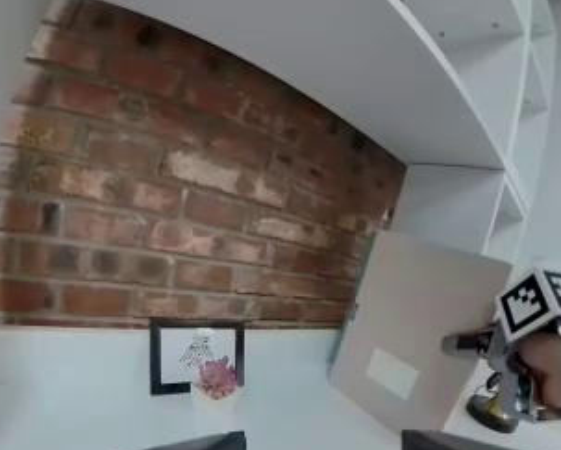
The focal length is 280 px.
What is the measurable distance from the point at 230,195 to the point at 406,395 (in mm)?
459

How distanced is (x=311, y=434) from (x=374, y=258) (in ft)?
1.056

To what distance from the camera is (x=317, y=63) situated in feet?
1.251

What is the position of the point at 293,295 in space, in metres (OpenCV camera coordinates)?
(0.027, 0.156, 0.613)

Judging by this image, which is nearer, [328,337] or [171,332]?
[171,332]

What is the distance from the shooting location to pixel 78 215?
392 mm

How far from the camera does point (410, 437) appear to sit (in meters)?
0.068

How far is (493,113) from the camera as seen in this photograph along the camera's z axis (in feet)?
1.526

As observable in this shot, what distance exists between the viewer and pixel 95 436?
0.244 metres

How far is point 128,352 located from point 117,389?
5.7 centimetres

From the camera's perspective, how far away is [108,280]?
0.420 meters

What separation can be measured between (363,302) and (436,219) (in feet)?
0.787

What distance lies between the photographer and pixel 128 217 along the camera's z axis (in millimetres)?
430

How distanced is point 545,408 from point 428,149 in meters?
0.484

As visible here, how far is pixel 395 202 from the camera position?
75.0 cm

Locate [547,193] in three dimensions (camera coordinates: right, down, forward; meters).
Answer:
(0.971, -0.178, 0.792)

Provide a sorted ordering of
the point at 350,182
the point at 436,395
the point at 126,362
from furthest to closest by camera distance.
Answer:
the point at 350,182 → the point at 126,362 → the point at 436,395

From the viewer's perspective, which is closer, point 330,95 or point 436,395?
point 436,395

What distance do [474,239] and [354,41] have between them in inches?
15.60

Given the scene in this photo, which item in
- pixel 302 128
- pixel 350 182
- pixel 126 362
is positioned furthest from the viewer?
pixel 350 182

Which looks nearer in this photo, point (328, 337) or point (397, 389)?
point (397, 389)

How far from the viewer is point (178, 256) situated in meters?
0.477

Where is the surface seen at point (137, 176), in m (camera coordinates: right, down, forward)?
(-0.219, -0.080, 0.431)
